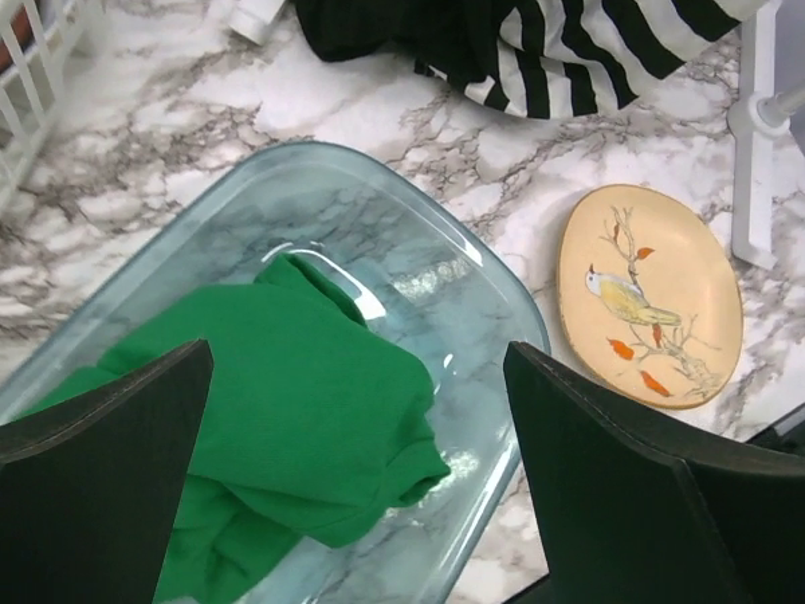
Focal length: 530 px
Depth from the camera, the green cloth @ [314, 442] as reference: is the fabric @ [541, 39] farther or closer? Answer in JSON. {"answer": "farther"}
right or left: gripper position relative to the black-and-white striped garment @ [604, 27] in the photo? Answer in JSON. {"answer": "left"}
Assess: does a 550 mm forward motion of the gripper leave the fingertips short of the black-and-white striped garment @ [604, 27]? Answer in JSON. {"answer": false}
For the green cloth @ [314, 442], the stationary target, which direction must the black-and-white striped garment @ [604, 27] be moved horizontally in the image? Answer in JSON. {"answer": "left"}
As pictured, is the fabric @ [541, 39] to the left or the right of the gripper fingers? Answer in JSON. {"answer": "right"}
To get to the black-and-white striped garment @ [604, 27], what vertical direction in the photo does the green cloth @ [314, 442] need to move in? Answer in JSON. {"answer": "up"}
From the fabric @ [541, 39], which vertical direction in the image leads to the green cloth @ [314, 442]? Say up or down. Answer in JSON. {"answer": "down"}
